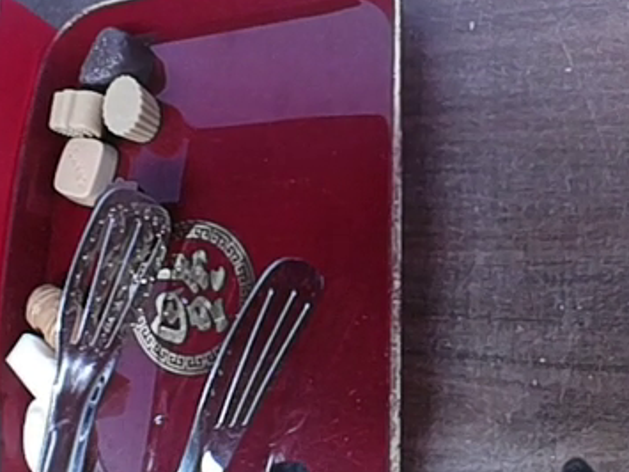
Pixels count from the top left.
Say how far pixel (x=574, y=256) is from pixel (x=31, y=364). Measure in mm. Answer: Best guess: 195 mm.
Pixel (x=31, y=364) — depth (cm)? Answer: The depth is 20.9 cm.
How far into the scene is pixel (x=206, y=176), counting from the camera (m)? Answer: Roughly 0.220 m.
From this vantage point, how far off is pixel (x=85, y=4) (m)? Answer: 0.274 m, roughly.
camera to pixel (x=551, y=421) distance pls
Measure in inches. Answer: Maybe 6.3 in.
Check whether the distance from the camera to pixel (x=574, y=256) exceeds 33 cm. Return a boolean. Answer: false
